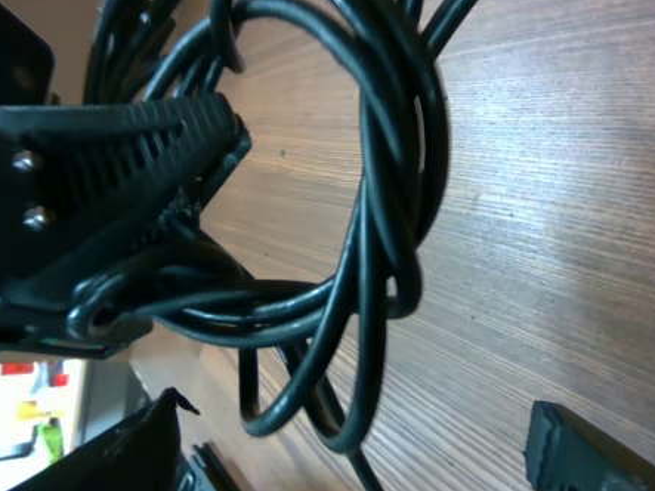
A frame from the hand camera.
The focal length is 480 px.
For pixel (x=215, y=472) versus pixel (x=19, y=148), the deeper object is pixel (x=215, y=472).
A straight line from pixel (x=6, y=138) to pixel (x=441, y=58) would be 28.0 centimeters long.
Pixel (x=439, y=370) is at a depth of 31.6 centimeters.
Pixel (x=6, y=138) appears at a camera distance of 15.0 centimeters.
In this image, the depth of pixel (x=24, y=397) is roughly 190.3 centimeters.
